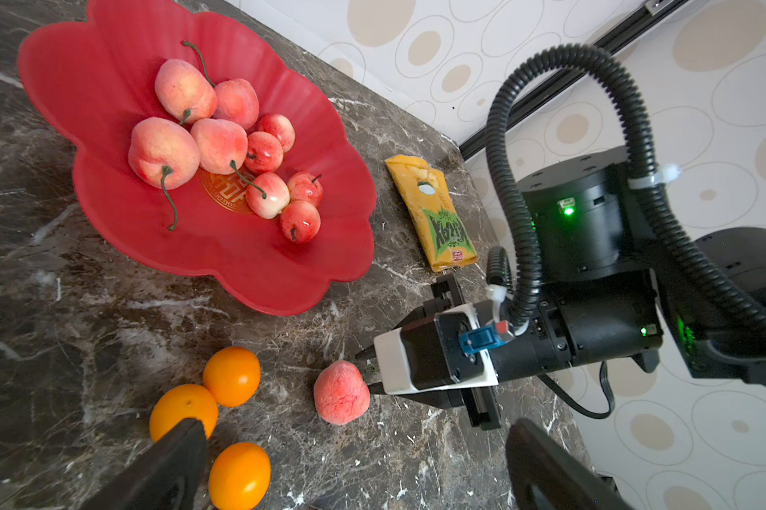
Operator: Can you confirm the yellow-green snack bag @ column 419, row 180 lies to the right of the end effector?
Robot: Yes.
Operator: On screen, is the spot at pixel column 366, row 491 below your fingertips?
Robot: Yes.
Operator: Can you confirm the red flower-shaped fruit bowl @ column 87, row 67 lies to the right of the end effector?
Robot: No.
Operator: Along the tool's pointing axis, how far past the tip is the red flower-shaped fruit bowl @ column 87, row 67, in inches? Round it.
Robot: 6 in from the fingertips.
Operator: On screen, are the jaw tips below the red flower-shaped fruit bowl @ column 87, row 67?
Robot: Yes.
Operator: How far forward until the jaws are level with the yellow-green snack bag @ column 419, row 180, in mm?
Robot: Close to 423 mm.
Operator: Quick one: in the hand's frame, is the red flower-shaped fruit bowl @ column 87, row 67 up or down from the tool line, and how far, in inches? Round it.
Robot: You'd move 4 in up.
